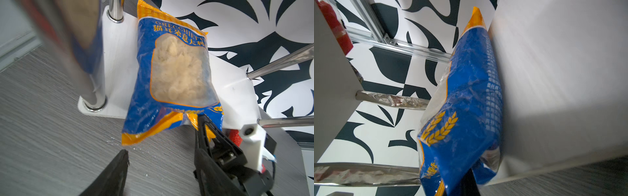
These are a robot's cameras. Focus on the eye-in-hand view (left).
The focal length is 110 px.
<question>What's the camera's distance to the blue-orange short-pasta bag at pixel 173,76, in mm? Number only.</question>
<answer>184</answer>
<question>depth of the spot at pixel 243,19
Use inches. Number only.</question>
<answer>13.4</answer>
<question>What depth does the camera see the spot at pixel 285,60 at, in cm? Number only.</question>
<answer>26.6</answer>
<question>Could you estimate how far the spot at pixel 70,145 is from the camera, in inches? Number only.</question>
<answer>7.1</answer>
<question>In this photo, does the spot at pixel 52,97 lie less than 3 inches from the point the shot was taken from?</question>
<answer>No.</answer>
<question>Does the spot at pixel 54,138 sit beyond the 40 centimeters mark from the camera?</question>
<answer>No.</answer>
